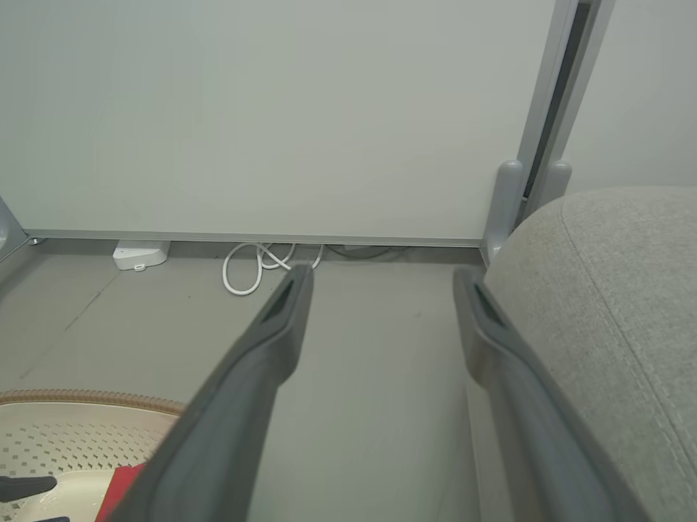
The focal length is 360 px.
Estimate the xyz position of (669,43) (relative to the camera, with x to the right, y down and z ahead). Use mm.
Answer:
(429, -294, 413)

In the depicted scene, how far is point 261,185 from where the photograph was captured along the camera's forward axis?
635mm

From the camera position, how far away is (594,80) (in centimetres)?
46.0

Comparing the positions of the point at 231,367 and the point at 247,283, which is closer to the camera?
the point at 231,367

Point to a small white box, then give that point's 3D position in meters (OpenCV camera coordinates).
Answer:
(139, 254), at (-0.423, -0.013, 0.762)

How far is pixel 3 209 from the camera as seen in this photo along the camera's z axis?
2.388ft

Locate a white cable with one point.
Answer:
[264,264]

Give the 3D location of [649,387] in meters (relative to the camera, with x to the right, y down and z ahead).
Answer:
(0.142, 0.061, 0.151)

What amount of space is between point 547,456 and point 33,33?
2.451 feet

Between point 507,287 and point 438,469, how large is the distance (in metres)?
0.28

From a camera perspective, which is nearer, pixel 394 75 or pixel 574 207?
pixel 574 207

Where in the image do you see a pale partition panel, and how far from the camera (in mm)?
(250,109), 550 mm

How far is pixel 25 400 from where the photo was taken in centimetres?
37.8

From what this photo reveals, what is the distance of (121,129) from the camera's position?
59.5 cm

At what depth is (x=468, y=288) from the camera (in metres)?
0.09

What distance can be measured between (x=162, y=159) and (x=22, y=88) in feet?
0.72

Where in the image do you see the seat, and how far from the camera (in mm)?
[686,304], 168 mm

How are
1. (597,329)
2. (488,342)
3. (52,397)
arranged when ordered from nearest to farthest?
(488,342), (597,329), (52,397)

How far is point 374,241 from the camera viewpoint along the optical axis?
68.9 cm

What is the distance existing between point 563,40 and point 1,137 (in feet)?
2.94

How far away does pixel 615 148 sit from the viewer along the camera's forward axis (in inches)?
20.32
